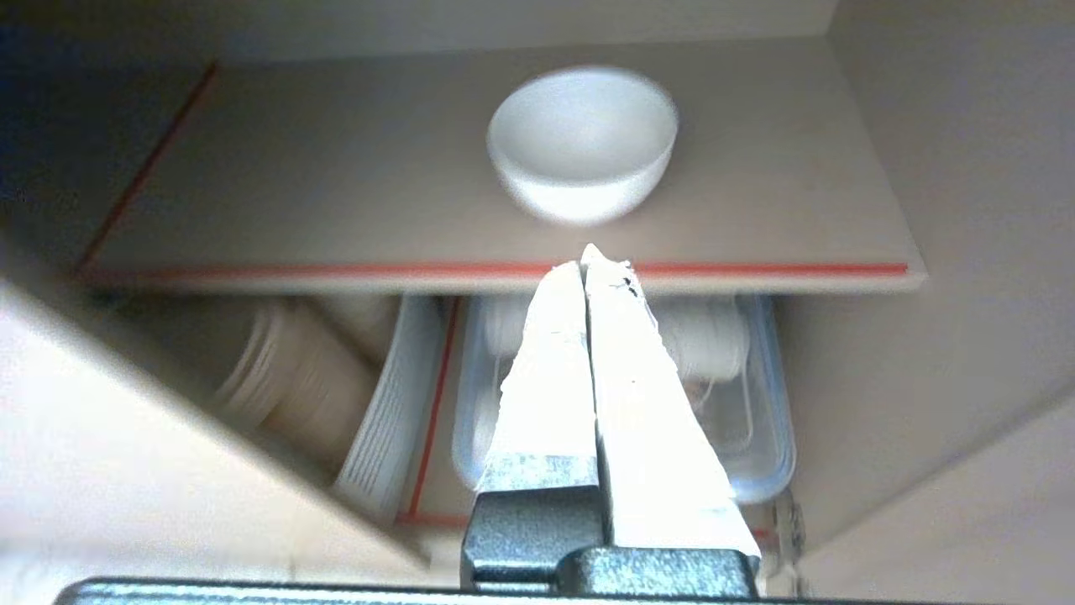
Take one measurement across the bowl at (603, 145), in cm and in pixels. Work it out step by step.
Actual size ≈ 12.4 cm
Edge pixels: (487, 145), (673, 145)
Size in pixels = 673 - 487 = 186 px
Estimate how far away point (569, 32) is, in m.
0.486
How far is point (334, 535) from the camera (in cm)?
48.4
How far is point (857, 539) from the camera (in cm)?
40.2
